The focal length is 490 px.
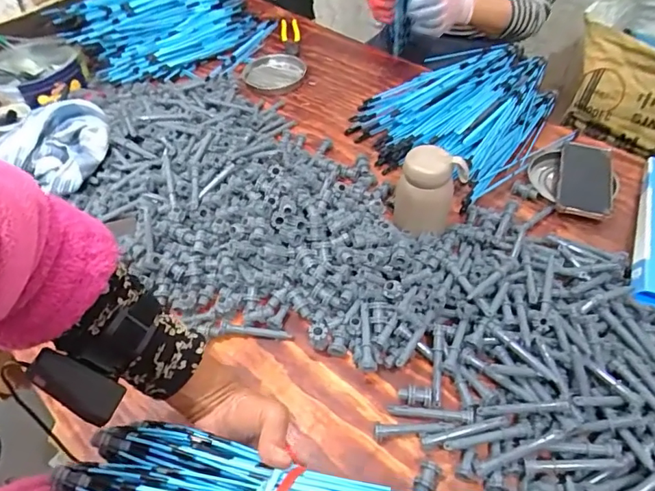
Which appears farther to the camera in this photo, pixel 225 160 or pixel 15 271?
pixel 225 160

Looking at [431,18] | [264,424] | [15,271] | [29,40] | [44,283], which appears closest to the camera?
[15,271]

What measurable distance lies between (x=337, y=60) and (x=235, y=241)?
2.136 ft

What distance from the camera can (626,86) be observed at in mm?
1259

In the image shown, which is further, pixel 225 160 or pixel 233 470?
pixel 225 160

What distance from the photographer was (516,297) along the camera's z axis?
64.2 cm

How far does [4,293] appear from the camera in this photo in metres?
0.295

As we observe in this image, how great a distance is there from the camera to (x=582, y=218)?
0.777 meters

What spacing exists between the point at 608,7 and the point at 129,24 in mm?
1261

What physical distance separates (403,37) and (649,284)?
2.857 ft

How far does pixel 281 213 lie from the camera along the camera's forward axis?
0.724 meters

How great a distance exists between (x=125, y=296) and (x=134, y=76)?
867mm

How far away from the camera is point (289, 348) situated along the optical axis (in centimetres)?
64.8

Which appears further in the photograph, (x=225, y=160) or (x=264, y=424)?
(x=225, y=160)

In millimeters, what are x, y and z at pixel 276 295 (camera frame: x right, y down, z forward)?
(-70, 69, 670)

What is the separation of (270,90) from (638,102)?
93.1 cm

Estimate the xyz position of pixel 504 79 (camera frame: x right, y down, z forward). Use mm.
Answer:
(324, -304, 898)

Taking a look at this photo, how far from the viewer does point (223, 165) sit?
30.64 inches

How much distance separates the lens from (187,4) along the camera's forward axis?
1.280 meters

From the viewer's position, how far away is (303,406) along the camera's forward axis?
597mm

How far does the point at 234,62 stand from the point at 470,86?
570 millimetres

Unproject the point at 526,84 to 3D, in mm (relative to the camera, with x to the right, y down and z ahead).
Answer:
(366, -297, 904)

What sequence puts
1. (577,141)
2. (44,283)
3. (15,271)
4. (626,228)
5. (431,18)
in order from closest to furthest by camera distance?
(15,271) < (44,283) < (626,228) < (577,141) < (431,18)
